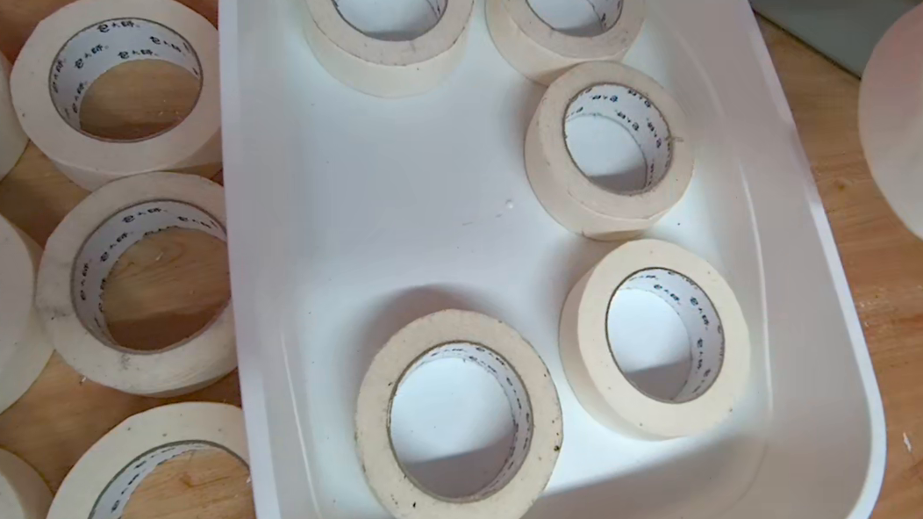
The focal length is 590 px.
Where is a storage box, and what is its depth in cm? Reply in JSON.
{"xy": [413, 207], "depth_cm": 39.4}
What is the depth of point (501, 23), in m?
0.425
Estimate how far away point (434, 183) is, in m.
0.402
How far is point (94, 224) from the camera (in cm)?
31.7
